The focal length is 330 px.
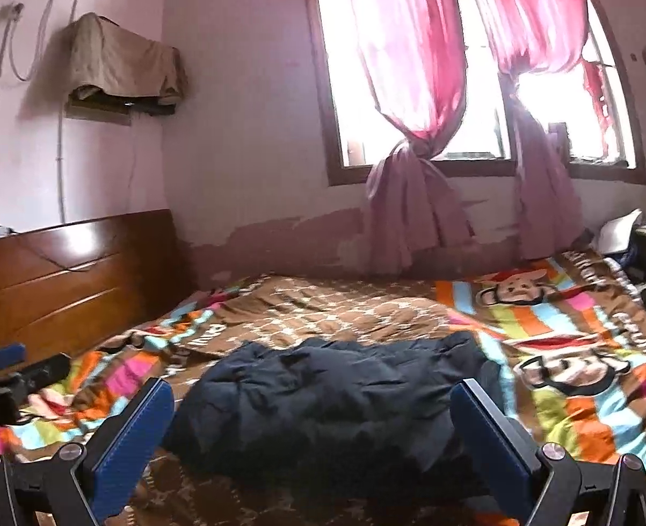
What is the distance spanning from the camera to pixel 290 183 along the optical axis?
5.098ft

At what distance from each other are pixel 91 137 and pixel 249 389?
136.9cm

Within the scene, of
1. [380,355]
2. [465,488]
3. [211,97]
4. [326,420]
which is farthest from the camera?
[211,97]

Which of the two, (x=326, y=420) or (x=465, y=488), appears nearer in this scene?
(x=465, y=488)

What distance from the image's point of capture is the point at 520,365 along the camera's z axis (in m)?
0.629

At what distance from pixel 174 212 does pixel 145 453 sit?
5.884 ft

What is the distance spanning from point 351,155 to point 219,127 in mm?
704

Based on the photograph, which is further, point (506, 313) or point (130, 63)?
point (130, 63)

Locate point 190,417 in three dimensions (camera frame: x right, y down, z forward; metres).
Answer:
(-0.210, 0.241, 0.451)

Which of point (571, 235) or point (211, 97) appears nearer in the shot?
point (571, 235)

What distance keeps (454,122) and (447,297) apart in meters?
0.778

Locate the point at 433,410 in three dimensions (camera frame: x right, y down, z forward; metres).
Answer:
(0.153, 0.198, 0.401)

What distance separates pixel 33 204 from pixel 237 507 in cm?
122.9

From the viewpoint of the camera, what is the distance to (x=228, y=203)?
1635mm

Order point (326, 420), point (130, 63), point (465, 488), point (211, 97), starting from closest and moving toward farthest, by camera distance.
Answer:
point (465, 488), point (326, 420), point (130, 63), point (211, 97)

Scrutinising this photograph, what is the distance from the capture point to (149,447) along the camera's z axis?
0.269 ft

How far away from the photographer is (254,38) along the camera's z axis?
142.7 centimetres

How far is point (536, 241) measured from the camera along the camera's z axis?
1.262 m

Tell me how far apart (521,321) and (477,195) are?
0.666m

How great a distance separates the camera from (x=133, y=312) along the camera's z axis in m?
1.253

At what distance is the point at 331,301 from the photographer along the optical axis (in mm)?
1209

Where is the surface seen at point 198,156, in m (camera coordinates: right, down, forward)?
(-0.656, -0.577, 1.617)

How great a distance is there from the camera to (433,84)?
4.088 feet
